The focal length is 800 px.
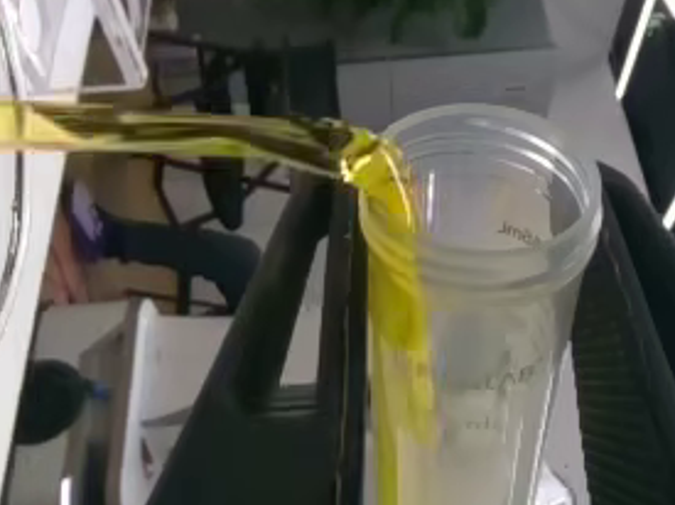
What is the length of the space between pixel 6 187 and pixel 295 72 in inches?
90.66

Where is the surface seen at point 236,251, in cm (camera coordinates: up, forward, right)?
(0.6, 241.0, -29.3)

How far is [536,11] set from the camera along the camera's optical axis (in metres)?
3.400

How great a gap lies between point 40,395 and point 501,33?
2.359m

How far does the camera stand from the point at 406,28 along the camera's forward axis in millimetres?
3316

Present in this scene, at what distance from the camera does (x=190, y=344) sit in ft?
6.731

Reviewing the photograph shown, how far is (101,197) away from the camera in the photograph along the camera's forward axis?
104.82 inches

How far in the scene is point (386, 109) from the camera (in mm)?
3614

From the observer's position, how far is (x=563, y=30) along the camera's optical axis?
3.902 metres

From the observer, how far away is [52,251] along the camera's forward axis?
222.3 cm

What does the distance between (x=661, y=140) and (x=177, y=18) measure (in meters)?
3.976

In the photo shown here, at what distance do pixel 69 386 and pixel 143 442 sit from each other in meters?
0.222

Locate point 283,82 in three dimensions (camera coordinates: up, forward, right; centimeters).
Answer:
(49.0, 228.6, -15.0)

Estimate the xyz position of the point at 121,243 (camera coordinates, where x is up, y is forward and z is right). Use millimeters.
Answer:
(28, 2395, -626)

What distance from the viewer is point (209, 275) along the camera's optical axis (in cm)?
241.7

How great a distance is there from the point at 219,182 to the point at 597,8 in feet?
7.598

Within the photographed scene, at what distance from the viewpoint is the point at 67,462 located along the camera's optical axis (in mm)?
1842
